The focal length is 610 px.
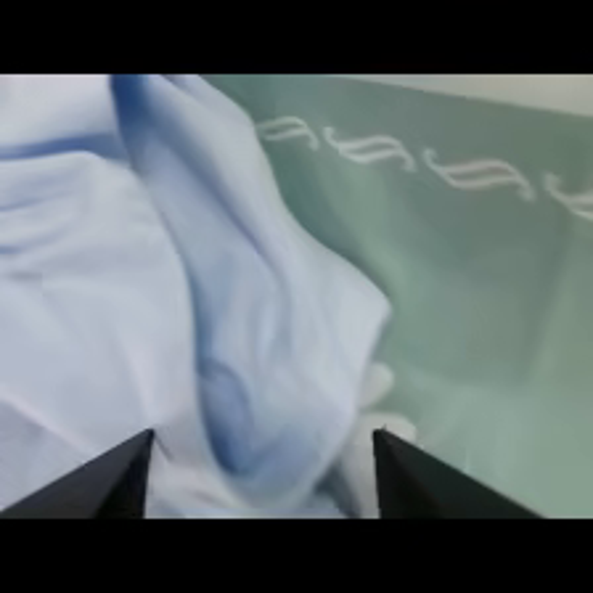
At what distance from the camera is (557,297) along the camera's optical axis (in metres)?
0.17

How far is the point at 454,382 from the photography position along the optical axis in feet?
0.64

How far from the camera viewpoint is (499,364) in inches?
7.23

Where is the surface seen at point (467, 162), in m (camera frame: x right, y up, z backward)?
(0.060, 0.047, -0.172)

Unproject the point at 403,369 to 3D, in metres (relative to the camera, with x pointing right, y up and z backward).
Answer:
(0.050, -0.013, -0.206)

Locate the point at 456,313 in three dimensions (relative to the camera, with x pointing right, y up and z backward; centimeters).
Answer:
(6.2, 0.5, -18.8)

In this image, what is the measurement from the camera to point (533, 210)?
16.5cm

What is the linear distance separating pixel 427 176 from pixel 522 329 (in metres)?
0.05

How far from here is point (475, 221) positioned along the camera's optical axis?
17.6 cm

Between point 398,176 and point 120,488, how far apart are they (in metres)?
0.12

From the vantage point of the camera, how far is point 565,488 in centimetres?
18.2

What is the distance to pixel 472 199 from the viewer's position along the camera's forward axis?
17.5cm

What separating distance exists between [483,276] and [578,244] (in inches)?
1.06

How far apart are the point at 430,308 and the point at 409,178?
1.62 inches

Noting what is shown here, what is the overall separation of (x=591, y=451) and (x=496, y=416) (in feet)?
0.09

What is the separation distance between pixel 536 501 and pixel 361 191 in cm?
11.2

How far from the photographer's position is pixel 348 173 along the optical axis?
0.647 ft

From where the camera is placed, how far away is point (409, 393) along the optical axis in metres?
0.21
